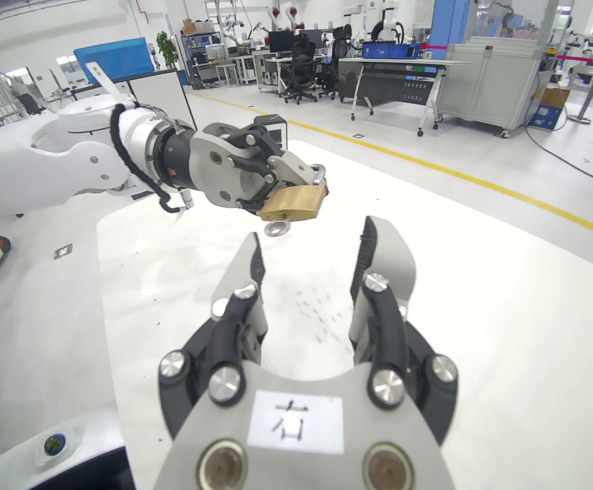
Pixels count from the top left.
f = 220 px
The segment joining the spot at column 228, row 27 and the padlock at column 292, row 203 has a length of 713.1 cm.
Ranking the table at column 463, row 260 and the padlock at column 292, row 203 by depth, the farther comes out as the table.
Between the spot at column 344, row 106 and the spot at column 321, row 273, the one lying at greater depth is the spot at column 344, row 106.
